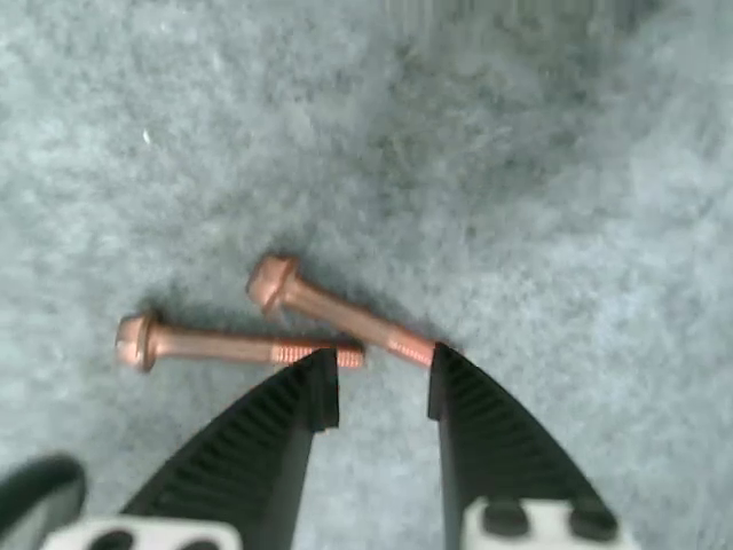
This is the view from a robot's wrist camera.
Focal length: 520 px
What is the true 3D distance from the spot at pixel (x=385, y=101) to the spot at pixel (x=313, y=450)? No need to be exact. 124 mm
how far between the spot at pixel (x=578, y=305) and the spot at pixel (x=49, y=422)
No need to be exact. 184 mm
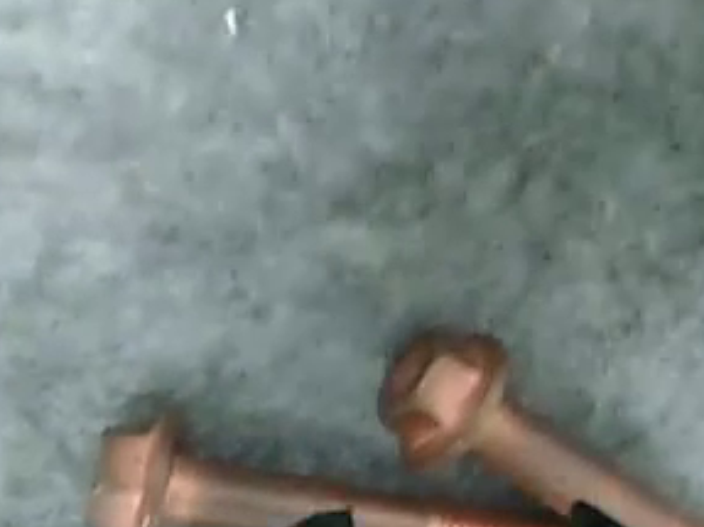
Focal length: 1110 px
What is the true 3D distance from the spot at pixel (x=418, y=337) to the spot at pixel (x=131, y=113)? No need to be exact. 48 mm
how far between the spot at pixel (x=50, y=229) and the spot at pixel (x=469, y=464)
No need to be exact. 66 mm
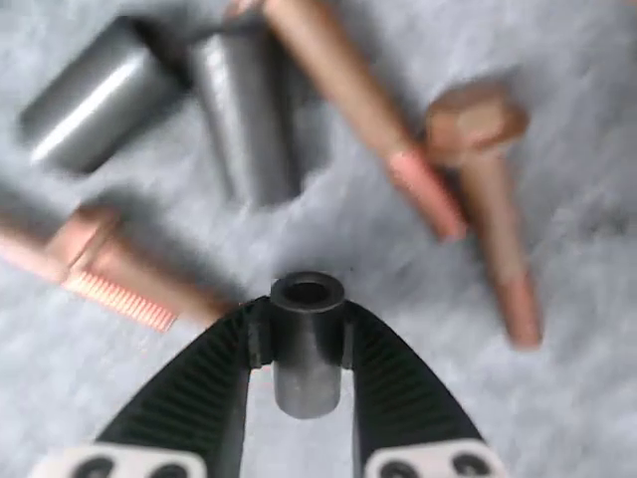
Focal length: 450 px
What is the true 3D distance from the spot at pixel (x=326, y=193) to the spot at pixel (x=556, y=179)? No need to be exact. 54 mm
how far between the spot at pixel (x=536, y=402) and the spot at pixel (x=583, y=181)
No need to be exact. 78 mm
